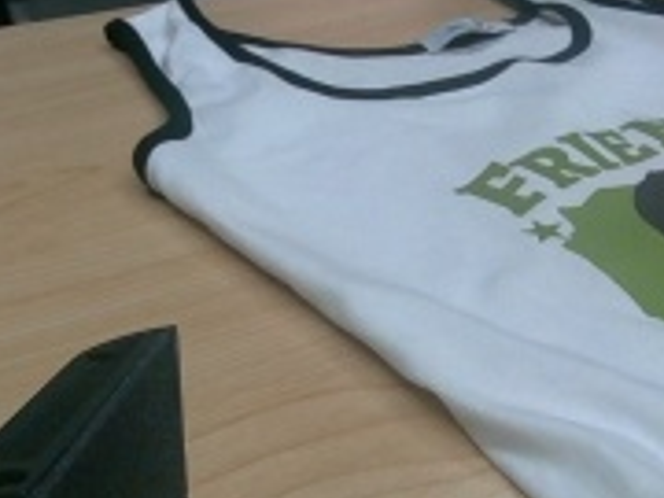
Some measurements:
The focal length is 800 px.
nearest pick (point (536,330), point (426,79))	point (536,330)
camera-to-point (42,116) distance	34.3 cm
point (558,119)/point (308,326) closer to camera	point (308,326)
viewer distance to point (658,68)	35.1 cm
